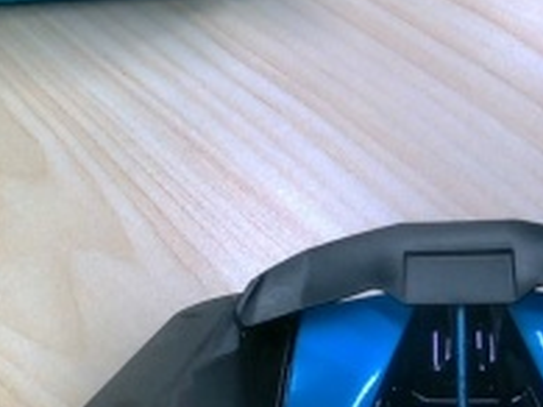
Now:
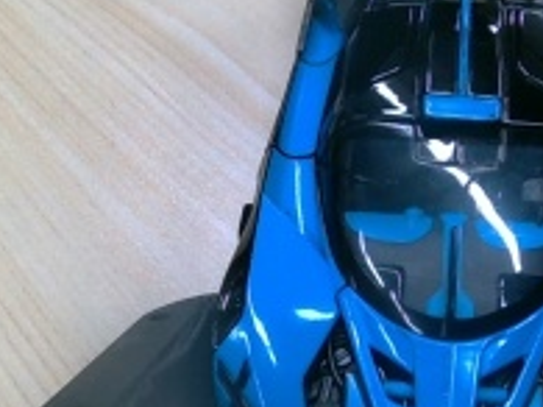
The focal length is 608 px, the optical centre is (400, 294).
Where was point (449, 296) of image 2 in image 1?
moved
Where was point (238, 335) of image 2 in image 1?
moved
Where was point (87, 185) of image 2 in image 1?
out of view
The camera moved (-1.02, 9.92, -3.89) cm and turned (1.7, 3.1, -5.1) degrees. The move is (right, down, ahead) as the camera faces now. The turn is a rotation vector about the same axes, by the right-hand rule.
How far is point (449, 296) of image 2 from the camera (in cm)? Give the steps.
In image 1: it moved, so can't triangulate
Depth ~ 7.7 cm
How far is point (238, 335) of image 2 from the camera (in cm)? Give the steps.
In image 1: it moved, so can't triangulate
Depth ~ 7.6 cm
